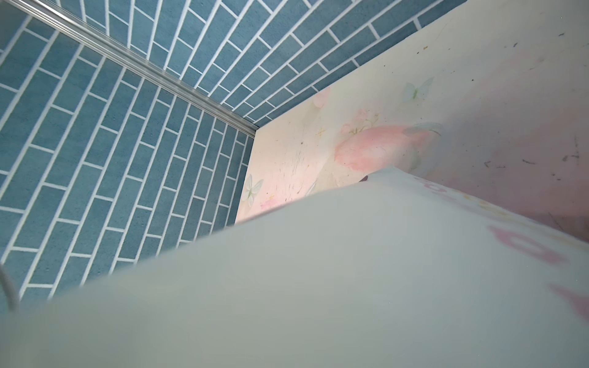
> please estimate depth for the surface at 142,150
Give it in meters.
0.557 meters.
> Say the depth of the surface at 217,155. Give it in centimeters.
69.5 centimeters.
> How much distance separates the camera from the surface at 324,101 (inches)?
19.1 inches.
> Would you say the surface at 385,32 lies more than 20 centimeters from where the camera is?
Yes.
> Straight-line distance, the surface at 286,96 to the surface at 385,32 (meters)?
0.289 meters.
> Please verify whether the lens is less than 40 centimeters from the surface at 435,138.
Yes.
